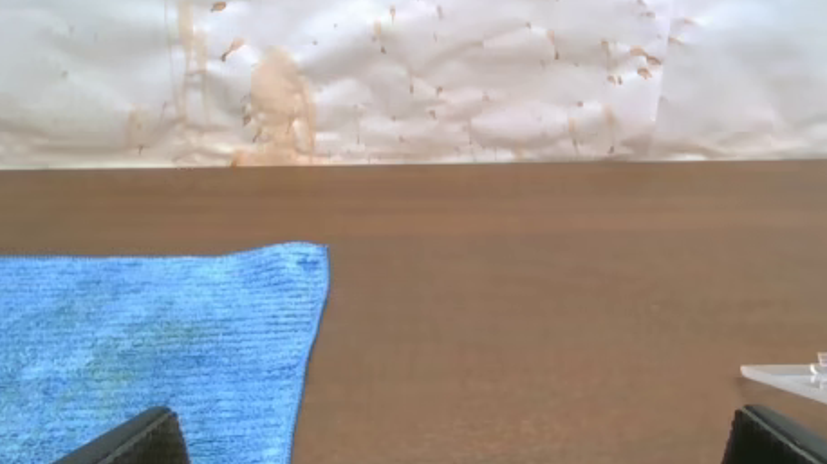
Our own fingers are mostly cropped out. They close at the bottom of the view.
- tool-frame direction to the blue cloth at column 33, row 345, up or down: Down
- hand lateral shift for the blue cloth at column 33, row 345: Left: 10.6 in
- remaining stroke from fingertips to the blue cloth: 8.1 in
